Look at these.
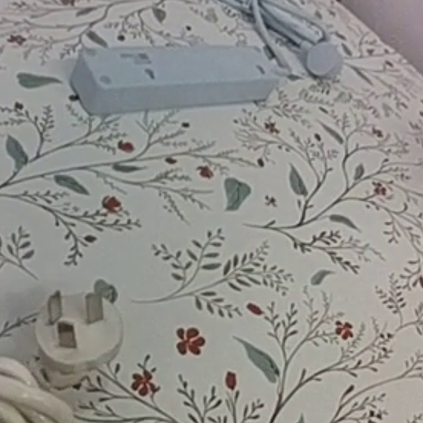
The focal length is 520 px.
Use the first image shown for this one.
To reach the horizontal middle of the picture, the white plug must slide right.
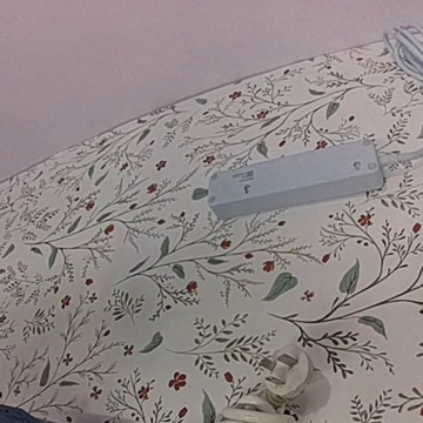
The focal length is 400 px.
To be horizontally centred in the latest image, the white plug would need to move left.
